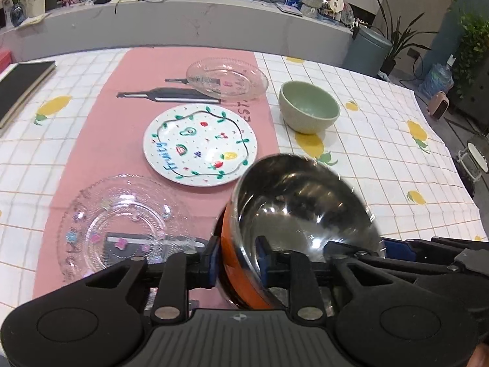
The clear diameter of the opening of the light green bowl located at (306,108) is 0.092m.
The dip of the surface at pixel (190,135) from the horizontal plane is 2°.
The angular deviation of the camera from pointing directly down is 37°.
